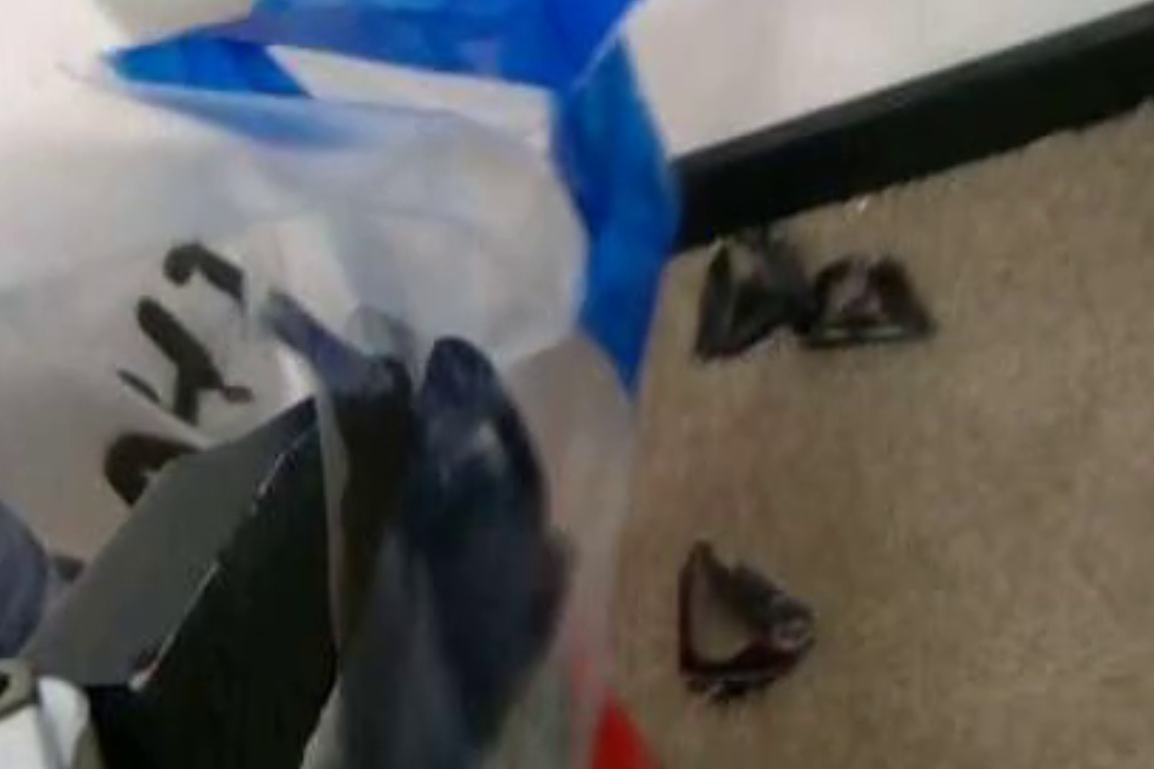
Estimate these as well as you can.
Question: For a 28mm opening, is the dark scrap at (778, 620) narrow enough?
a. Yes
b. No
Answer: b

